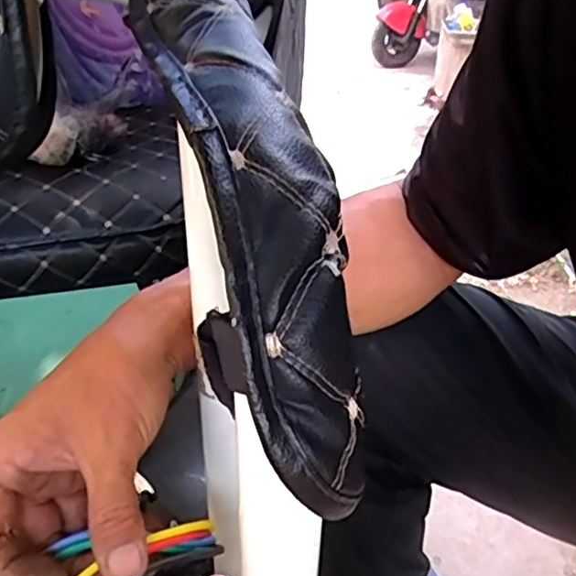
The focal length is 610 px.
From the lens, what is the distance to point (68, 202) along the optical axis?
0.647m

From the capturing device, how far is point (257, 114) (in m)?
0.211

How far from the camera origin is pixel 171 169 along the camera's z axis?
28.28 inches

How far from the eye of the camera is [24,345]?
71.7 centimetres

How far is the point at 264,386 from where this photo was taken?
186mm

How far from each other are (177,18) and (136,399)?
0.586ft

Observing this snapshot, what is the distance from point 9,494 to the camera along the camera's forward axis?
0.292m

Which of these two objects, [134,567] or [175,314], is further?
[175,314]

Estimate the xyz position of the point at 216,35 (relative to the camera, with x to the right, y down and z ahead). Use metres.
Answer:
(-0.028, -0.099, 0.243)

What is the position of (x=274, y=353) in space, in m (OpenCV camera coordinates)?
(-0.004, 0.020, 0.189)

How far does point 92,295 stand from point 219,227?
561 millimetres

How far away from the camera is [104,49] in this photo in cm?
82.3

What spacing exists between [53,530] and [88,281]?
0.386 metres

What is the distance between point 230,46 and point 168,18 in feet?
0.141

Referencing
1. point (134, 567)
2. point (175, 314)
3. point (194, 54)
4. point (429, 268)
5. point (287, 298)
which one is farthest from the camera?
point (429, 268)

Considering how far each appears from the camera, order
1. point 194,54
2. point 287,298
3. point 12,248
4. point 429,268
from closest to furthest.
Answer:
point 287,298 → point 194,54 → point 429,268 → point 12,248

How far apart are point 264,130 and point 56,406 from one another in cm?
17.8

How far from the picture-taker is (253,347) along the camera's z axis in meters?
0.185

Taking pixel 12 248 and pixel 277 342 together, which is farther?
pixel 12 248

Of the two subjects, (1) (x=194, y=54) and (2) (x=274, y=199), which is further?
(1) (x=194, y=54)

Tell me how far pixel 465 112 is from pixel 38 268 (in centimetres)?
46.4

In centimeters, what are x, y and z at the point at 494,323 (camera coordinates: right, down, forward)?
(16.4, 2.8, 48.8)

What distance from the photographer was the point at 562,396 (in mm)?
465
